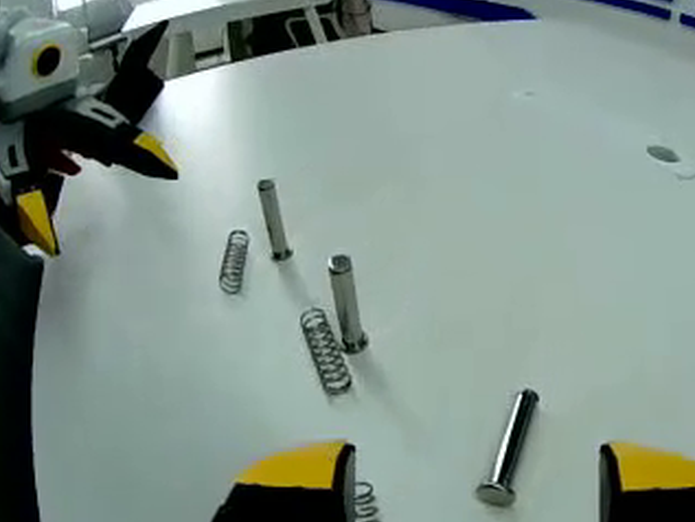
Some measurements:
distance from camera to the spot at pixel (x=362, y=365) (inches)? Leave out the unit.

9.6

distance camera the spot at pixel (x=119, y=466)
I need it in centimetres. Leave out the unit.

20.7

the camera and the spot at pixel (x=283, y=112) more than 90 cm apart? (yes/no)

No

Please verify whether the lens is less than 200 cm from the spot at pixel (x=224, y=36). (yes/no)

No

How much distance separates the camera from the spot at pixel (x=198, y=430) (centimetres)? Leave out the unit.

22.2

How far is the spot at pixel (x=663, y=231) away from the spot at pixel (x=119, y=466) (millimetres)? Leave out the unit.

397

